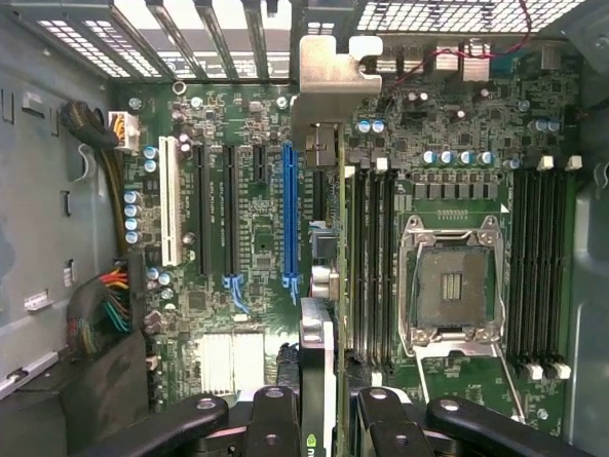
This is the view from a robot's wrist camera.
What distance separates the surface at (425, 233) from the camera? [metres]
0.287 metres
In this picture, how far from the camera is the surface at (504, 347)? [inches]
11.7 inches
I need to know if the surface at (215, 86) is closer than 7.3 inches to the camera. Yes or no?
no
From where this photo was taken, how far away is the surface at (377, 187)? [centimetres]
28.2 centimetres
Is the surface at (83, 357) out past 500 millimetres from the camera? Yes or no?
no
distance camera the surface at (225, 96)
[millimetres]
278 millimetres
